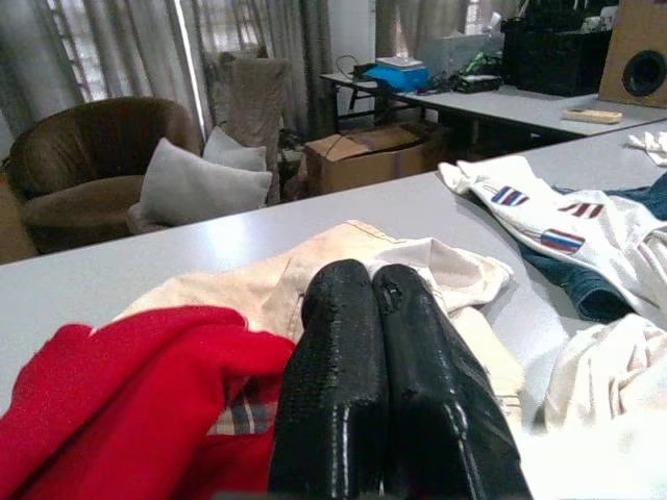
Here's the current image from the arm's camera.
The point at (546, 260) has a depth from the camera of 47.5 centimeters.
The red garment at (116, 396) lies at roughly 18.8 centimeters from the camera.
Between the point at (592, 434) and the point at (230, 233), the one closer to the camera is the point at (592, 434).
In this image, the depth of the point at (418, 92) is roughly 153.4 centimeters.
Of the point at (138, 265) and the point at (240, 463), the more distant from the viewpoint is the point at (138, 265).
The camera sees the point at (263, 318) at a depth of 37.0 centimeters.
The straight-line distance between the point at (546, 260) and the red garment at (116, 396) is 44.3 centimeters.
